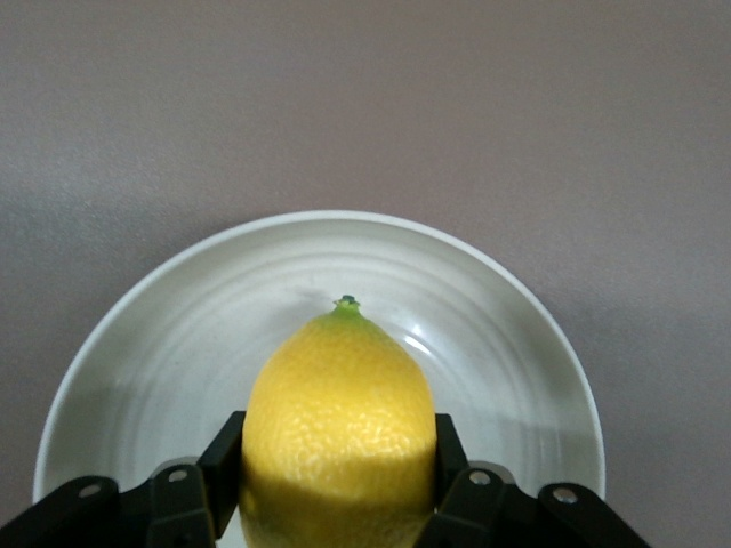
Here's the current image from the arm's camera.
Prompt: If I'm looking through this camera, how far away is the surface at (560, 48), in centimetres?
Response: Looks like 18.3 centimetres.

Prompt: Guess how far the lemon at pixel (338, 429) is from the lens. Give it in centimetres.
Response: It's roughly 11.6 centimetres from the lens.

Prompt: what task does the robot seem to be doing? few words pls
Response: Picking or placing a lemon at a plate

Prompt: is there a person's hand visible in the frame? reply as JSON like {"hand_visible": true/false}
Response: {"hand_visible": false}

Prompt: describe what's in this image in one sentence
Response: A black two-fingered gripper has its jaws on either side of a yellow lemon over a round white plate on a plain grayish-brown surface.

